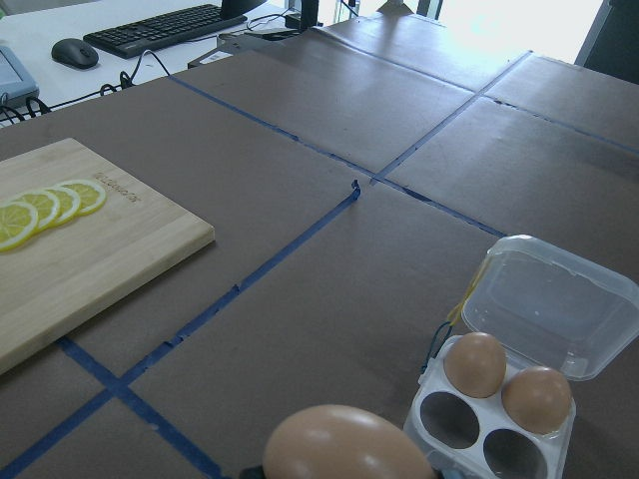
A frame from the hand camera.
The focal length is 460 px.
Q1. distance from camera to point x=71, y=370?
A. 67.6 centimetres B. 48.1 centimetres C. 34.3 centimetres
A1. C

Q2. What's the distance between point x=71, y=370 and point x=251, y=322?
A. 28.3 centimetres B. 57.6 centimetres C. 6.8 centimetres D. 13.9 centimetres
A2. D

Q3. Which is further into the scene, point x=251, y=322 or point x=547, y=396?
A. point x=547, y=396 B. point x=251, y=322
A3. B

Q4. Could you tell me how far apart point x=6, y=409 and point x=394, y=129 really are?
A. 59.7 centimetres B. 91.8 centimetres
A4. A

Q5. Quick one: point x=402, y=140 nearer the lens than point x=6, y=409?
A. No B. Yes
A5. A

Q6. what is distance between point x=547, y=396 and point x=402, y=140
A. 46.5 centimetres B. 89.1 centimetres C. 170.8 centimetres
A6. A

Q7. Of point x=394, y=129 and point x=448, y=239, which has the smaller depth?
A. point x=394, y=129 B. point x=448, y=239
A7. B

